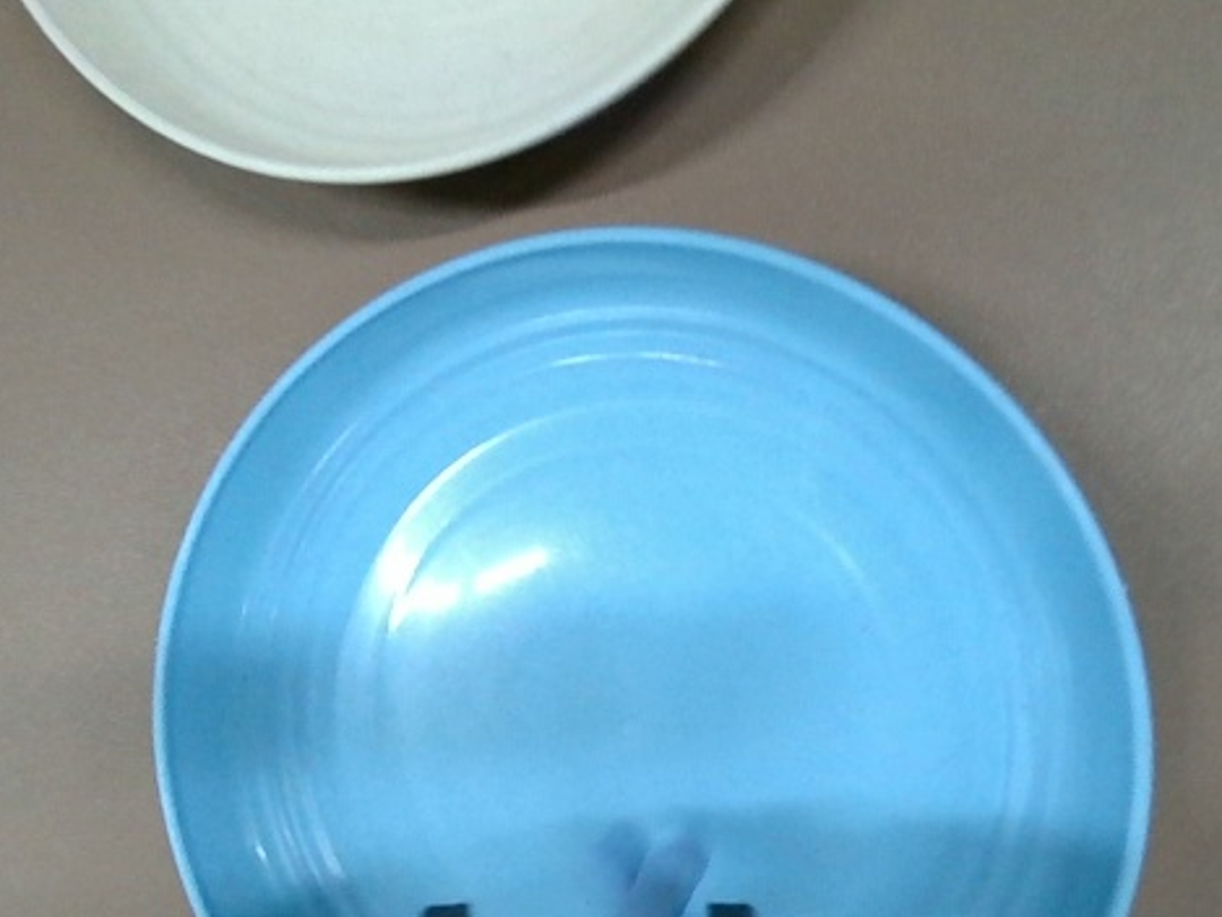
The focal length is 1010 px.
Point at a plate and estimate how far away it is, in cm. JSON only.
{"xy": [650, 558], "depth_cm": 21.8}
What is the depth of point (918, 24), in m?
0.205
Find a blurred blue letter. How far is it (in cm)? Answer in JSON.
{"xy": [650, 905], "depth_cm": 21.8}
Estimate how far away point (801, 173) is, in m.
0.212
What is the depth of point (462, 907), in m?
0.158
